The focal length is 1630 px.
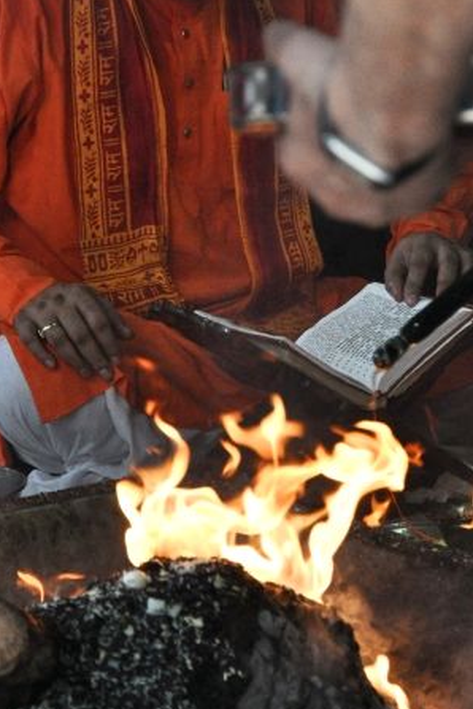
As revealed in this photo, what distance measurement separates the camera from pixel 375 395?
3866 mm

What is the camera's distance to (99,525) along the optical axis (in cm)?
302

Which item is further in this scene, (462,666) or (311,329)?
(311,329)

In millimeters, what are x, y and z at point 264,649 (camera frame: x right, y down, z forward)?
(42, 439, 2456)

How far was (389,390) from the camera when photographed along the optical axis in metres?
3.91

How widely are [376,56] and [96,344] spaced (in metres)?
2.89

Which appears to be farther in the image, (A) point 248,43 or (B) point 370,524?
(A) point 248,43

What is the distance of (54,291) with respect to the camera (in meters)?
4.04

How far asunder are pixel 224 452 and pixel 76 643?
1780 mm

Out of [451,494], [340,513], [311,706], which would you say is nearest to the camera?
[311,706]

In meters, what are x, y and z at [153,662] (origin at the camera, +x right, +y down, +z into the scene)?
(-0.12, 0.44, 2.38)

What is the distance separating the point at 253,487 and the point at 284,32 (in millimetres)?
1850

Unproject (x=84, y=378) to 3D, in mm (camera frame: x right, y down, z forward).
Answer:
(-382, 59, 4134)

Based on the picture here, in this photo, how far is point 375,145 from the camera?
1209 mm

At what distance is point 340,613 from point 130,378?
148 cm

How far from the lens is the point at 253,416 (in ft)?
13.9

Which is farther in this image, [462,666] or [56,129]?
[56,129]

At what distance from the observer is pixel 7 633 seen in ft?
7.27

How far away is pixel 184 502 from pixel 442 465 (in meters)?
0.76

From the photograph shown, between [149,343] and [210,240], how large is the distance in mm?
544

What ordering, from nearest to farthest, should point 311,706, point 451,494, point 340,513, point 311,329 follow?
1. point 311,706
2. point 340,513
3. point 451,494
4. point 311,329

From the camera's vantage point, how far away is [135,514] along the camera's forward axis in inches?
117

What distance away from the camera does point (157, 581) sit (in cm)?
250
